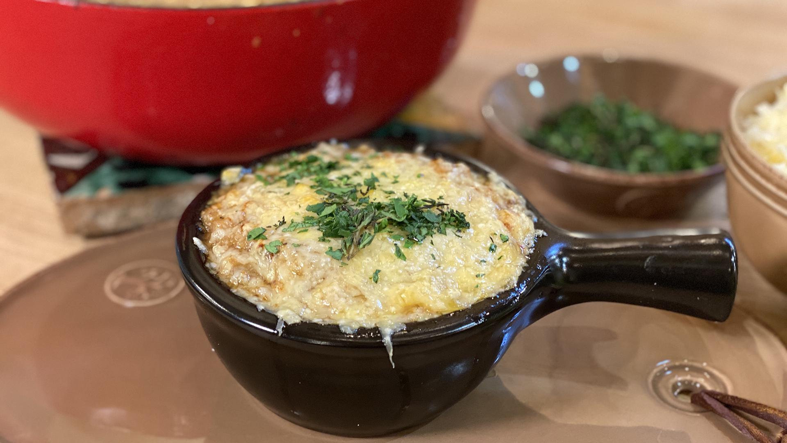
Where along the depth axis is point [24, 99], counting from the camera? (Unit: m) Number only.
0.413
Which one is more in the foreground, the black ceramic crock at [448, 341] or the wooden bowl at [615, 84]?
black ceramic crock
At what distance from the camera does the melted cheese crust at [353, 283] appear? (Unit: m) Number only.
0.301
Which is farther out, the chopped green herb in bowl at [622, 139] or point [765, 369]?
chopped green herb in bowl at [622, 139]
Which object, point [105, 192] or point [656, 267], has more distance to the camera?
point [105, 192]
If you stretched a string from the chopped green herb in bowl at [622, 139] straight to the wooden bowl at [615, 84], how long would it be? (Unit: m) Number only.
0.065
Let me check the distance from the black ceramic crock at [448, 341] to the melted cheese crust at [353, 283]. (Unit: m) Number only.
0.035
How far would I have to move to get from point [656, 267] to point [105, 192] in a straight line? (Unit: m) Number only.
0.255
